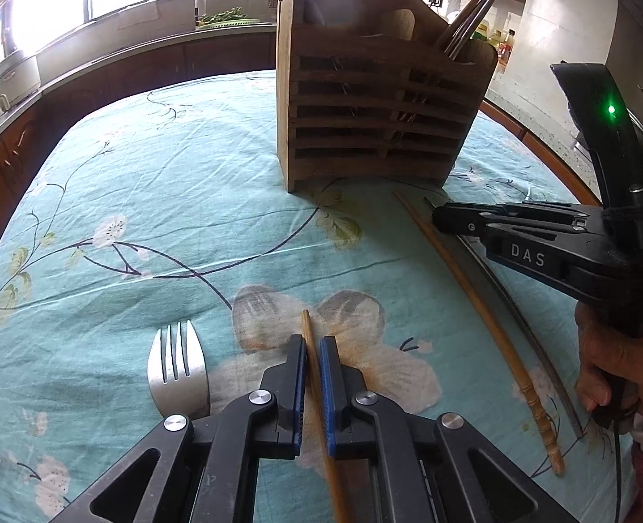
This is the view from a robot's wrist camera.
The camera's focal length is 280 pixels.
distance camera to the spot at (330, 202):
191 mm.
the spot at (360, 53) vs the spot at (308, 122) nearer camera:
The spot at (360, 53).
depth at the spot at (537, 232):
111 mm.
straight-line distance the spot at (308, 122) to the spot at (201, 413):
165 mm.
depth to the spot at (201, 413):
92 mm.
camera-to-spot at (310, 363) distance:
122 mm.
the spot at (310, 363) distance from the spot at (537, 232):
134 mm.
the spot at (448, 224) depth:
181 mm.
